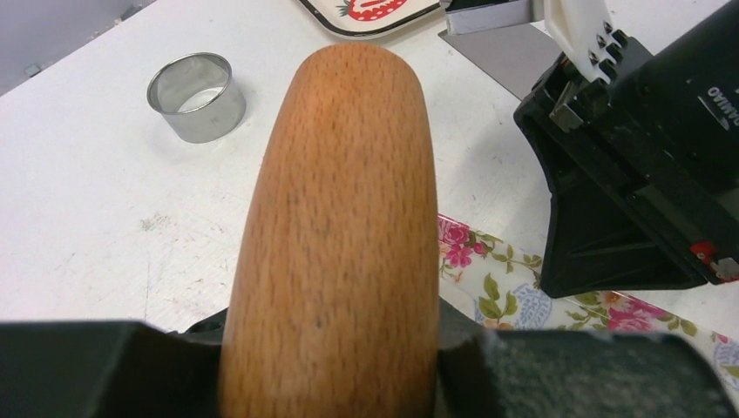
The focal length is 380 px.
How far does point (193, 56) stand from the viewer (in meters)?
0.314

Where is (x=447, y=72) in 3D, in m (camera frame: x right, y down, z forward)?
(0.068, -0.120, 0.321)

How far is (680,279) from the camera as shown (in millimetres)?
152

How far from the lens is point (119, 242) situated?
274mm

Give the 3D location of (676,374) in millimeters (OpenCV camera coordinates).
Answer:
(25, 13, 30)

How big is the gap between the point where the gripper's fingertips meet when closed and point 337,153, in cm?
8.9

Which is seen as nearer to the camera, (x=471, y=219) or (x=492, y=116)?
(x=471, y=219)

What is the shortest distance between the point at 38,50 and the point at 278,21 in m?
0.268

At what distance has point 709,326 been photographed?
203mm

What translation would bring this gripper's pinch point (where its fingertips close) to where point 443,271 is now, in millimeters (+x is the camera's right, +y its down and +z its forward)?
(52, 19, 86)

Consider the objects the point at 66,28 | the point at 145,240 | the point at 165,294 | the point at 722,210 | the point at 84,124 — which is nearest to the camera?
the point at 722,210

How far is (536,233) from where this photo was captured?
24.1cm

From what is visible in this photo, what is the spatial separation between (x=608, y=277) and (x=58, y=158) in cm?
41.7

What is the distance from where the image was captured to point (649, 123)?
124mm

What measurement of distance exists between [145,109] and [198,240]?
0.521 ft

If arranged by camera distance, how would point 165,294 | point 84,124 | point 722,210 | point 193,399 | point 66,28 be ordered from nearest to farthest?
point 193,399 < point 722,210 < point 165,294 < point 84,124 < point 66,28

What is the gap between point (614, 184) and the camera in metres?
0.140

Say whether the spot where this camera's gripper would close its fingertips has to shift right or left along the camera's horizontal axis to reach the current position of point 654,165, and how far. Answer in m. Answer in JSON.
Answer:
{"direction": "right", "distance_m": 0.100}

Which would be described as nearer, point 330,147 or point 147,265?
point 330,147

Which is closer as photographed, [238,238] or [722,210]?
[722,210]

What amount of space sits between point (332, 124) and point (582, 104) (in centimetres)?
9.6

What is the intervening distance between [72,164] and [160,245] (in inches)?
5.16

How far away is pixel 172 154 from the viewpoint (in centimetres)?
31.0

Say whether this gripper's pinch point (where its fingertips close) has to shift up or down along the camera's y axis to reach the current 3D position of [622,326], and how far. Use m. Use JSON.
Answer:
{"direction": "down", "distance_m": 0.045}

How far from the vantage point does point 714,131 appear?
4.63 inches

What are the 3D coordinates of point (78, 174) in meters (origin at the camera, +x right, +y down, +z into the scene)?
(-0.240, -0.033, 0.311)

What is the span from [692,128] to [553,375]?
0.440 feet
